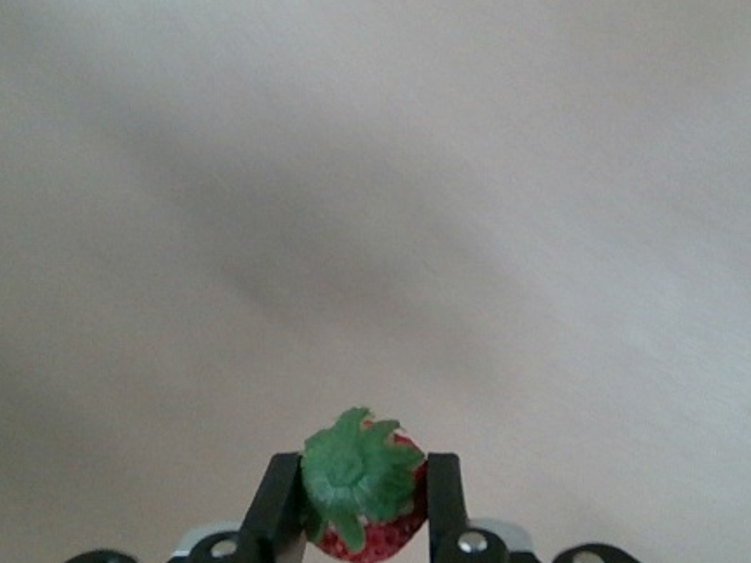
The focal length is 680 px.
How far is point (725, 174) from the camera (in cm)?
28.7
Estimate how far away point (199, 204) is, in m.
0.314
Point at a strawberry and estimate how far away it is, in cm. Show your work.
Pixel: (364, 468)
Edge pixels: (305, 487), (425, 487)
Size in the image = 425 − 305 = 120 px
Physical size ≈ 2.6 cm
Depth = focal length × physical size ÷ size in the image = 680 × 2.6 ÷ 120 = 14.7 cm
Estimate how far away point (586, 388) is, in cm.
29.6
